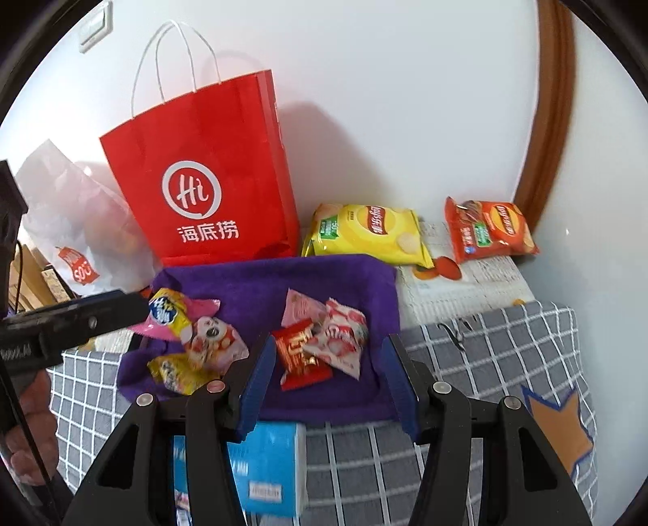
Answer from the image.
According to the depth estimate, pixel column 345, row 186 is 401 mm from the camera.
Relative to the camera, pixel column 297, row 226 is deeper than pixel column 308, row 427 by 185 mm.
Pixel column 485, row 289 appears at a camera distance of 328 mm.
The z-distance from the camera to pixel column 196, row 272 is 340 mm.
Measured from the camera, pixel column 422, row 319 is 299 mm away.
